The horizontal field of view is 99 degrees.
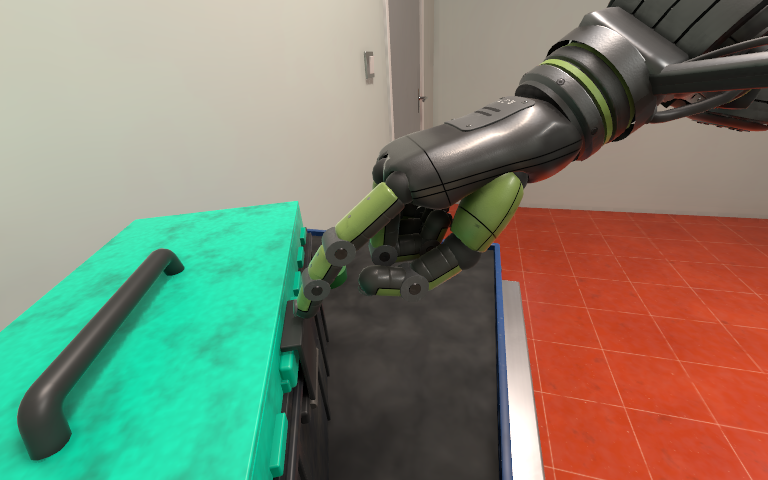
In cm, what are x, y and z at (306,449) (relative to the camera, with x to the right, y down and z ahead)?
(-4.6, 12.5, 19.5)

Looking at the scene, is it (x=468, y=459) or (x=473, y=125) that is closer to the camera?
(x=473, y=125)

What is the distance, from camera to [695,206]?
103.22 inches

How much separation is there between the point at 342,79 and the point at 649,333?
182.3 cm

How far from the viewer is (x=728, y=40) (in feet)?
0.49

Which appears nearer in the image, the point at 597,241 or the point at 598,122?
the point at 598,122

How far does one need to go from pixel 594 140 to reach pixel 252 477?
0.21 metres

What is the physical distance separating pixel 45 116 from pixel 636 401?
6.029 ft

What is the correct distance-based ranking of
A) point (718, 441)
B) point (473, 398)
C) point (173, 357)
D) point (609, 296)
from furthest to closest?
1. point (609, 296)
2. point (718, 441)
3. point (473, 398)
4. point (173, 357)

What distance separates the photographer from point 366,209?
0.16 metres

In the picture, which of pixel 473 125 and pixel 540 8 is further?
pixel 540 8

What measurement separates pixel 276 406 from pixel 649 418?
5.383 ft

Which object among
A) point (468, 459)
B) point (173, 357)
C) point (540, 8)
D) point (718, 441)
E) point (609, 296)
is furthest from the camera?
point (540, 8)

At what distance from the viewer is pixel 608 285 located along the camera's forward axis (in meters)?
1.95

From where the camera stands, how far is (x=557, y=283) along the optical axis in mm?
1998

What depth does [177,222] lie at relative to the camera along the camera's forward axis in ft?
0.99

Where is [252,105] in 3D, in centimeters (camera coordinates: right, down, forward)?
(-24.7, -25.2, 61.6)

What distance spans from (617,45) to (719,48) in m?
0.05

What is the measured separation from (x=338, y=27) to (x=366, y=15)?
275mm

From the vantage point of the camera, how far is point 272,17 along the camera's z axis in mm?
652

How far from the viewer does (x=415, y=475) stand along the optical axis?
268 mm

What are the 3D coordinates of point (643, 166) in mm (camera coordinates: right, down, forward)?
(2043, -579, 2585)

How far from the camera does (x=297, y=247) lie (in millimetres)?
285
